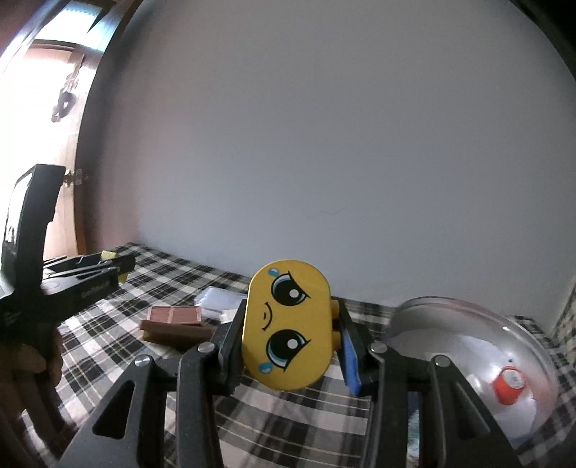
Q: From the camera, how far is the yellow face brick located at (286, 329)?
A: Approximately 85 mm.
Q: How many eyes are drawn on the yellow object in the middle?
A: There are two eyes drawn on it.
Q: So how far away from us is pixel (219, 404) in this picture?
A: Somewhere near 152 mm.
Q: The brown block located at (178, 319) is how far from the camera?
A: 232 mm from the camera.
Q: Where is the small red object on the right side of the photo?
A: In the round bowl
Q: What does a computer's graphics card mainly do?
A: It processes and produces the images shown on the screen.
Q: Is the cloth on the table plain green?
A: No, the cloth is not plain green.
